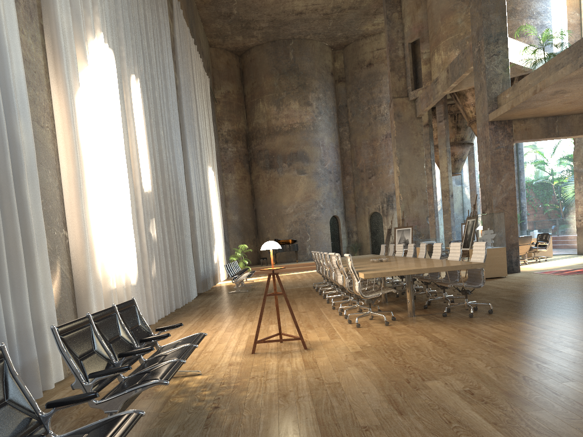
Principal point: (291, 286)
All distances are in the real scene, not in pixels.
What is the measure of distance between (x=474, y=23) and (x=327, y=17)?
12270 mm

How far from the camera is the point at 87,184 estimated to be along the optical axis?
609 cm

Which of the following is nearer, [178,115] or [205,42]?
[178,115]

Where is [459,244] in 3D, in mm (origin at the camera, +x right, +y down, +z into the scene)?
(2660, -653, 7939)

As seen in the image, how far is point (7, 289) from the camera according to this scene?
160 inches

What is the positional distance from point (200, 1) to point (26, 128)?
1902 cm

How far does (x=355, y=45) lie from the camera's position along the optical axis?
2622cm

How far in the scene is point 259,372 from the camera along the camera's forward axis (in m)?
4.91

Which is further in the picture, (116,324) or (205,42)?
(205,42)

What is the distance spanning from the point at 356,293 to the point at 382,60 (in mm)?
21879

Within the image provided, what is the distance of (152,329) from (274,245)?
3.73 m

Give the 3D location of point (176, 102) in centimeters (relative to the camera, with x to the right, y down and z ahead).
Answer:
(-298, -476, 1298)

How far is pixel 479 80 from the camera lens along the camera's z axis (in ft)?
42.0

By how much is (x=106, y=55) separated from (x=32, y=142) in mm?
3382

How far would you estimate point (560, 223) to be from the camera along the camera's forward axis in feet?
111

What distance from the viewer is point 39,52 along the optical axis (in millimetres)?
5517

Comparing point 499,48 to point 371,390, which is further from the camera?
point 499,48

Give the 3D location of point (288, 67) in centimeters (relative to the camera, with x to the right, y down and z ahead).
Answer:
(-13, -1106, 2528)

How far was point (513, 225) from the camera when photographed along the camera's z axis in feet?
41.8

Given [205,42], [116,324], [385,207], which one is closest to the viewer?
[116,324]

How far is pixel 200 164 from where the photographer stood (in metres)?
16.3

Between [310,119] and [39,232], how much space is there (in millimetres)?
22592

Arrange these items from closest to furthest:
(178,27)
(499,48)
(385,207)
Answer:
1. (499,48)
2. (178,27)
3. (385,207)
